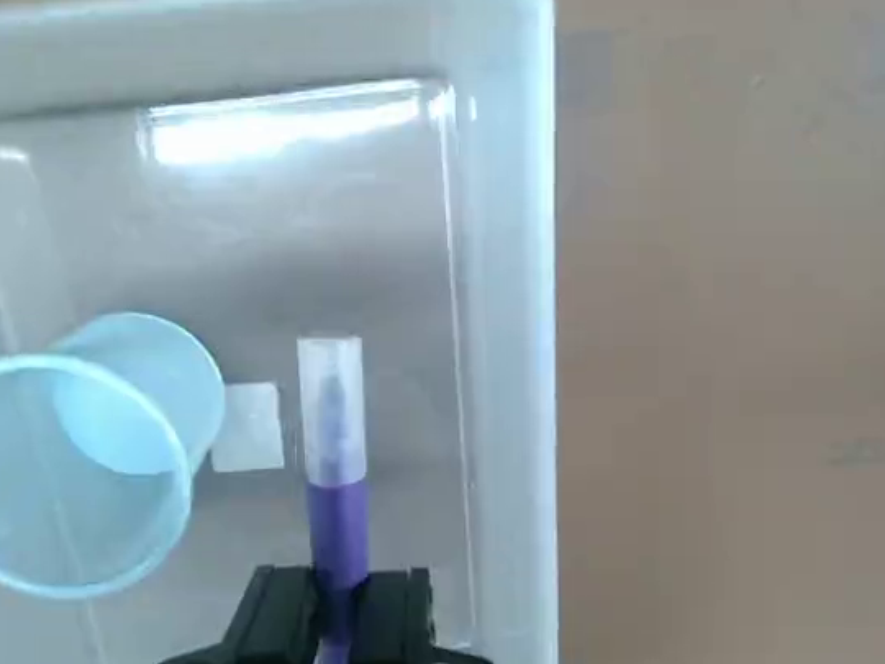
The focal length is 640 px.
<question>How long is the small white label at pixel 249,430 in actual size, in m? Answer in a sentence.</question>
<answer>Taking its longest dimension, the small white label at pixel 249,430 measures about 0.045 m.</answer>
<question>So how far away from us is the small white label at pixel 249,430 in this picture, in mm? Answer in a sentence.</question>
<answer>The estimated depth of the small white label at pixel 249,430 from the camera is 313 mm.</answer>
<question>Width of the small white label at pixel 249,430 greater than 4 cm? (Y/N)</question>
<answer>N</answer>
